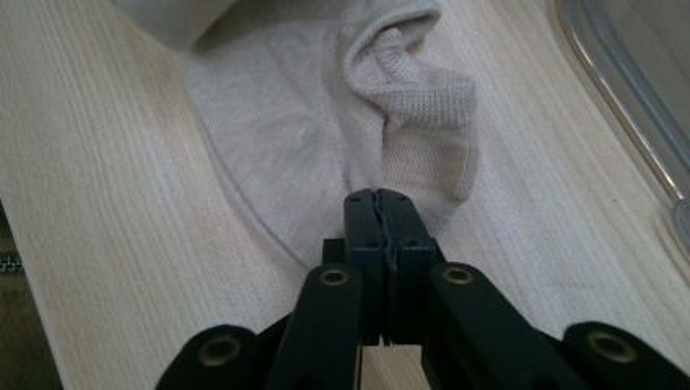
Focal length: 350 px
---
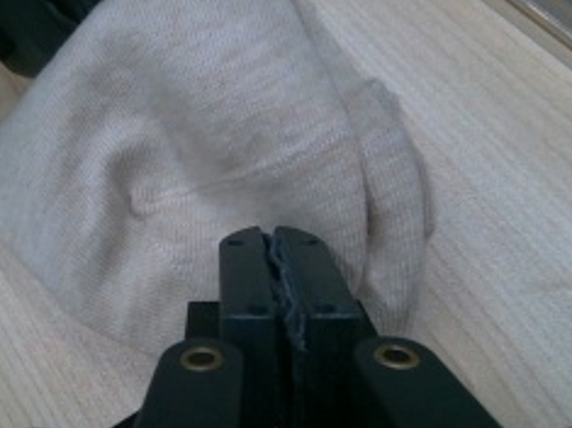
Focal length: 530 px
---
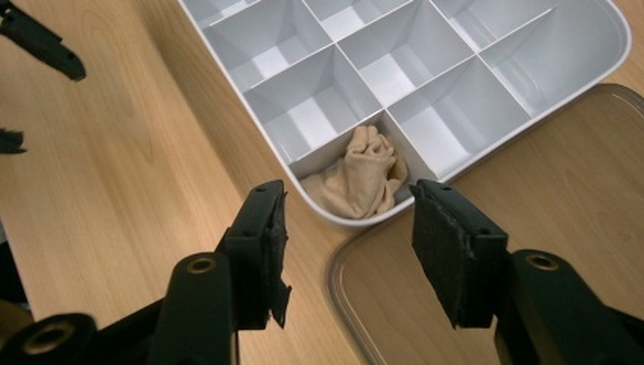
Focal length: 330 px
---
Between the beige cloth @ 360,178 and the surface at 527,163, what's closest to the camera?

beige cloth @ 360,178

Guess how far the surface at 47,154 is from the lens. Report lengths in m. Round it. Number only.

0.28

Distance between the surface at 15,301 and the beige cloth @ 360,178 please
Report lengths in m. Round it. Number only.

0.38

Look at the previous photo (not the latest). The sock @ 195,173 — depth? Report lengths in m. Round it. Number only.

0.10

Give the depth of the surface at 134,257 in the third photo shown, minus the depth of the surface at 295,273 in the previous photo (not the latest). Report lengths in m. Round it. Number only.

0.17

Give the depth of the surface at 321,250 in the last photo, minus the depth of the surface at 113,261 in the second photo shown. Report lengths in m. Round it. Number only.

0.16

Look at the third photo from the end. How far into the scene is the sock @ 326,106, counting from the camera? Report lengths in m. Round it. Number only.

0.11

